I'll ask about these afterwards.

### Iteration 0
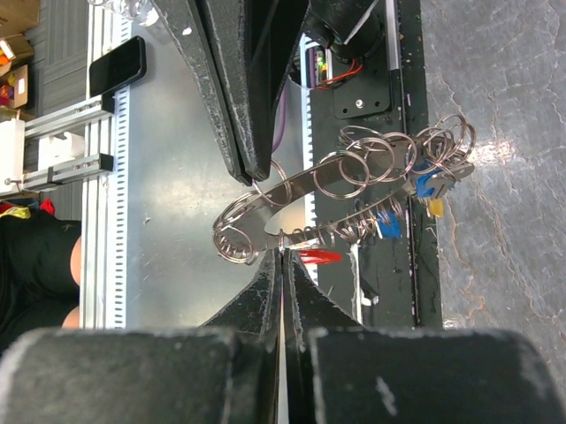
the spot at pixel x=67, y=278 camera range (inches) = 32.2

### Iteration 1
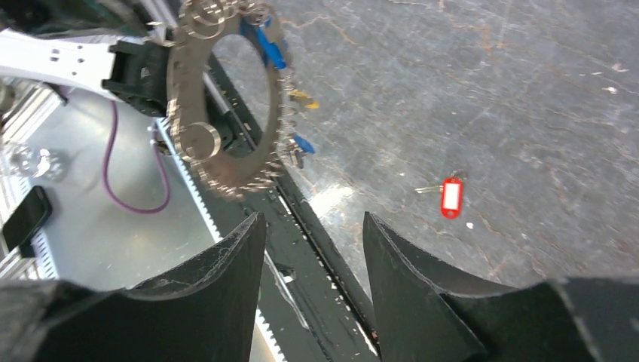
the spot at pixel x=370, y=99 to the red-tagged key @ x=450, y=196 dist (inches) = 6.5
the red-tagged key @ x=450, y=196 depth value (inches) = 15.1
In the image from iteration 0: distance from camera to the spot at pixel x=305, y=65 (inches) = 20.1
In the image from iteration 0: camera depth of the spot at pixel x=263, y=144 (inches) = 5.2
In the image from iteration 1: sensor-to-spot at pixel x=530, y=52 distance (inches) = 14.8
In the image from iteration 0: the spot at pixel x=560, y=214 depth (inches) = 14.2
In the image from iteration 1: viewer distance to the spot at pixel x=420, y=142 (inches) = 16.0
